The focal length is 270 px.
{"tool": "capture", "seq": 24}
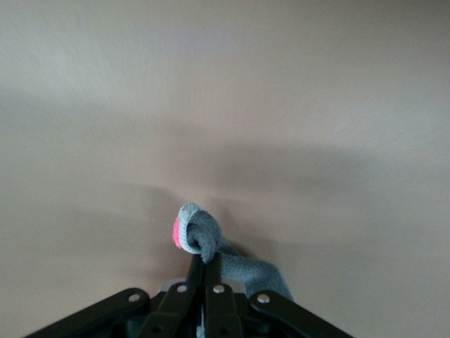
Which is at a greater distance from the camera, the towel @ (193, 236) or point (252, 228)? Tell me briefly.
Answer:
Point (252, 228) is deeper.
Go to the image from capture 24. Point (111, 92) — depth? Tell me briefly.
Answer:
Its depth is about 7.0 inches.
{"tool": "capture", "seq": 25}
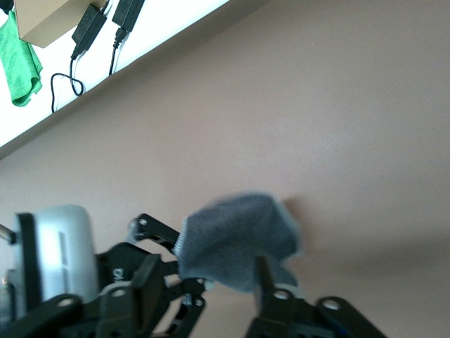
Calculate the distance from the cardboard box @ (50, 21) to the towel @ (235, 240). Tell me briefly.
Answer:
About 33.8 inches.
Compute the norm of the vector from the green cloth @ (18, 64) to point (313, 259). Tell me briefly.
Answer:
Roughly 40.9 inches in a straight line.
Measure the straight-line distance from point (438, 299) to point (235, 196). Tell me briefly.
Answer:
Close to 13.6 inches.
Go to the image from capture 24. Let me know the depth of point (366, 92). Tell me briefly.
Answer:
I'd say 7.3 inches.
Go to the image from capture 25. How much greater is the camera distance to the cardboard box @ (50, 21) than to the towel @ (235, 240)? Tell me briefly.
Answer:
21.0 inches farther.
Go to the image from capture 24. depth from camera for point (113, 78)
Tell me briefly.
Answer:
Somewhere near 6.9 inches.
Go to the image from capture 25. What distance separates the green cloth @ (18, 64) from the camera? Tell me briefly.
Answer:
34.2 inches or so.
